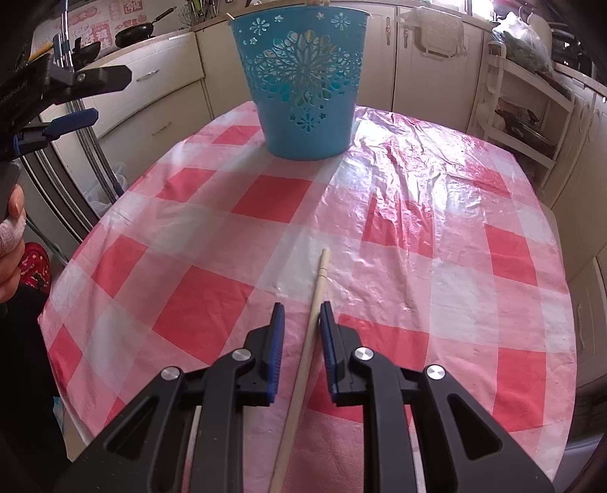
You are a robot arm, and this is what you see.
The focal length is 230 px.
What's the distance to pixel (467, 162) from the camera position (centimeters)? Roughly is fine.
22
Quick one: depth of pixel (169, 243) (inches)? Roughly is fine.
7
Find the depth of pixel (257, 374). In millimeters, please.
72
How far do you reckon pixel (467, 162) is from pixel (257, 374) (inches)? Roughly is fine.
12
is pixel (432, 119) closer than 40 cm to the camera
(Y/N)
N
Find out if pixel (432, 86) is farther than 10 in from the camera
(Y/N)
Y
